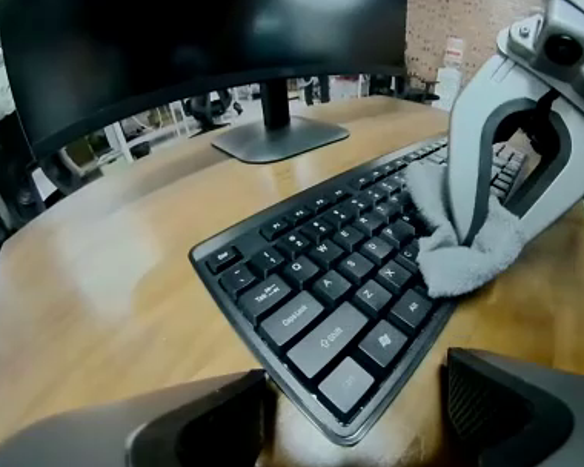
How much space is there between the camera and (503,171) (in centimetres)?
20.1

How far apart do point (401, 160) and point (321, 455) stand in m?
0.254

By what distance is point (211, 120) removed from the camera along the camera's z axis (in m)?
2.679

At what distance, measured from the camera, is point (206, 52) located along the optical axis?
0.229 meters

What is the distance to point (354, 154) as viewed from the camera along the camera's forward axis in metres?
0.294

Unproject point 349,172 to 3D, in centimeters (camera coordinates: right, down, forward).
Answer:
(5.3, -5.8, 21.1)

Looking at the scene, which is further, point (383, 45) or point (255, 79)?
point (383, 45)

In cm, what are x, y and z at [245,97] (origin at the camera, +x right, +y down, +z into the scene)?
(-109.4, -284.9, 466.8)

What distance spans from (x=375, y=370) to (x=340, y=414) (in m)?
0.023

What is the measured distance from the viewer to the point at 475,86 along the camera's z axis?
0.088m

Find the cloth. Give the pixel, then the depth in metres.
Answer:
(471, 249), 0.093 metres

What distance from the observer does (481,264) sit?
0.280 ft

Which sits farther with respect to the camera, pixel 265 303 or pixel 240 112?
pixel 240 112

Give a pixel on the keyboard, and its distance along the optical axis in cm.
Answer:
[320, 283], 12.0 cm

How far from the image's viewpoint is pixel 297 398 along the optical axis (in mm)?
84

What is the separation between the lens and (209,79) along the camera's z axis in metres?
0.246

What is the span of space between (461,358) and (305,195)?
154 millimetres

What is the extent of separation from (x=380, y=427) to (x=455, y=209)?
119 mm

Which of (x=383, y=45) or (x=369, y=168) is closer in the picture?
(x=369, y=168)
